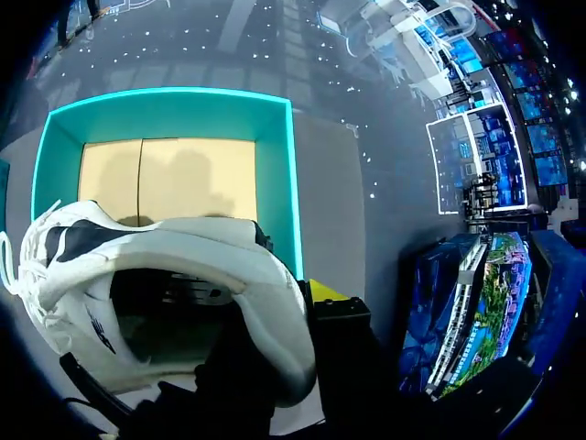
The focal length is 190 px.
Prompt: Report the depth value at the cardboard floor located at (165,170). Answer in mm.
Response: 263 mm.

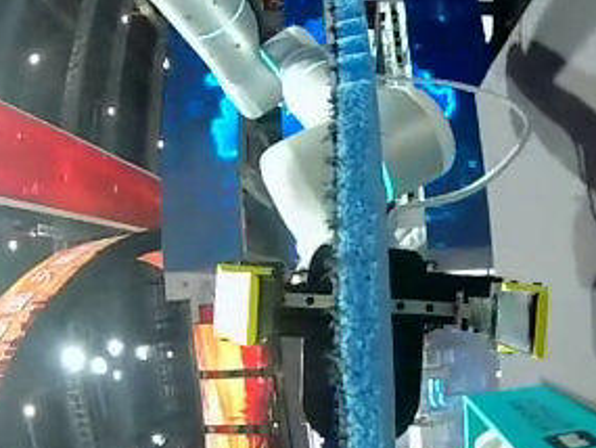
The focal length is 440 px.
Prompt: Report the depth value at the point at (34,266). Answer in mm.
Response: 4286 mm.

